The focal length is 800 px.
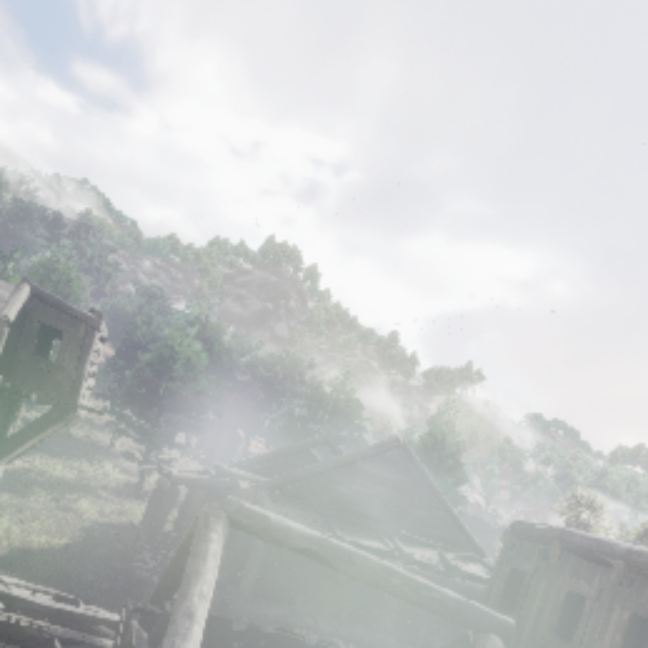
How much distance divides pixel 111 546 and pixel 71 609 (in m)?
17.4

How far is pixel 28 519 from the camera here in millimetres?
33216

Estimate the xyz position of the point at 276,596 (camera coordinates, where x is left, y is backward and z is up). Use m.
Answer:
(1.49, -24.93, -8.93)

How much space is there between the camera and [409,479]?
2716 centimetres

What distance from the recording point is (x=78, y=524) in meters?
34.2

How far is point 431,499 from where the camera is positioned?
27269 millimetres

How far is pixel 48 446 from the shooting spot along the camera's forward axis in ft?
158

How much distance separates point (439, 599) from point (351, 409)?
41.9 meters

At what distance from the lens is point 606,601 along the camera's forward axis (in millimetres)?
13640

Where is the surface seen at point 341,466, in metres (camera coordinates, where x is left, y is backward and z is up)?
(-0.64, -26.57, -5.00)

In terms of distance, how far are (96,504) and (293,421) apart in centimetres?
1897

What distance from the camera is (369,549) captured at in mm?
24269

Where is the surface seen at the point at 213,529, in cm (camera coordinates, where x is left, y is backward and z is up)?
(160, -1156, -310)

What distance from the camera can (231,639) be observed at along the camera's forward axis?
14315 millimetres

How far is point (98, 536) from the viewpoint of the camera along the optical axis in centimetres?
3328
